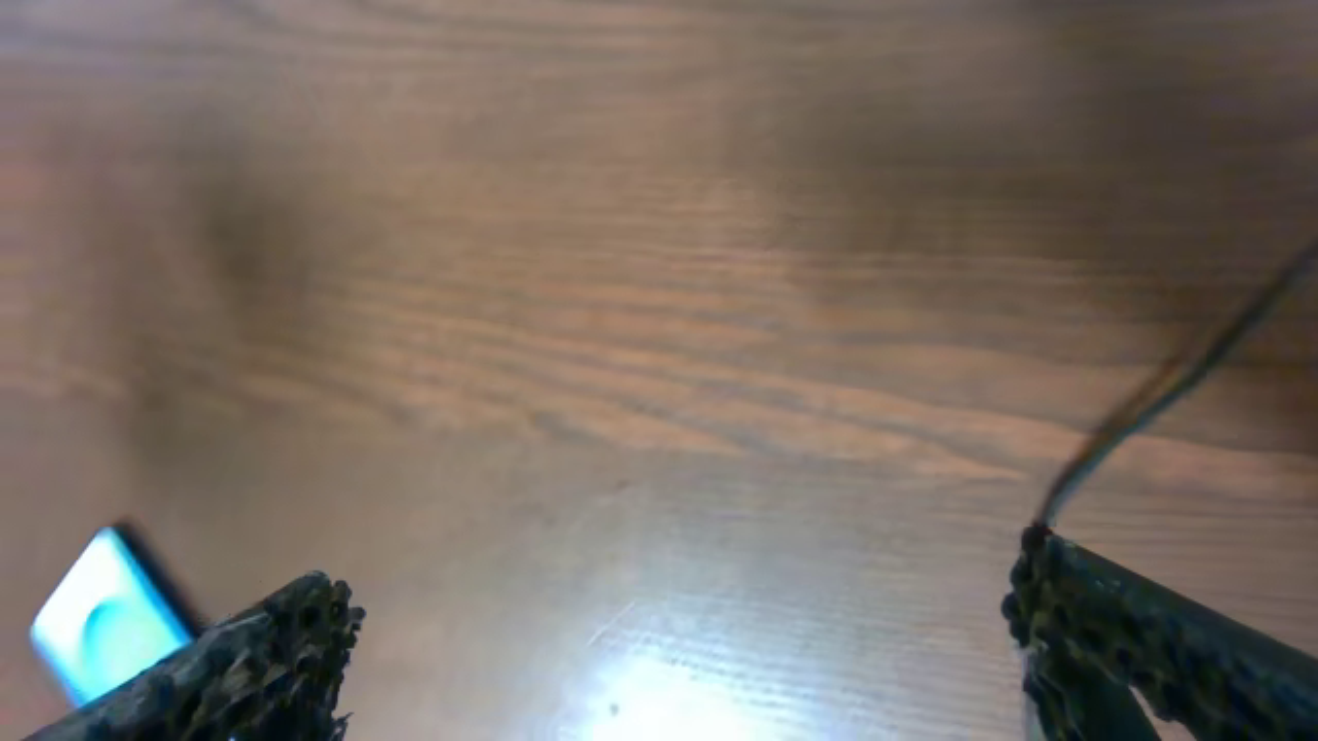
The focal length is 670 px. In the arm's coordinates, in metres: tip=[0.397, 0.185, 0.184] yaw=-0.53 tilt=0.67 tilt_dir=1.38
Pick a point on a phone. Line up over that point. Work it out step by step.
Phone: at (112, 624)
Spot straight below the gripper: (771, 538)
Offset right in the picture ≈ -0.342 m
Offset up in the picture ≈ -0.053 m
Picture right, in the arm's axes = (cos(yaw), sin(yaw)) = (cos(-0.53), sin(-0.53)) = (0.863, -0.506)
Picture up, in the arm's axes = (-sin(yaw), cos(yaw)) = (0.506, 0.863)
Move = offset right × picture right + offset up × picture up = -0.342 × (0.863, -0.506) + (-0.053) × (0.506, 0.863) = (-0.322, 0.127) m
Target = tip + move = (0.397, 0.185) + (-0.322, 0.127) = (0.075, 0.312) m
Length of the move = √((-0.322)² + 0.127²) = 0.346 m
Lined up already (within 0.02 m)? 0.346 ≥ 0.02, so no
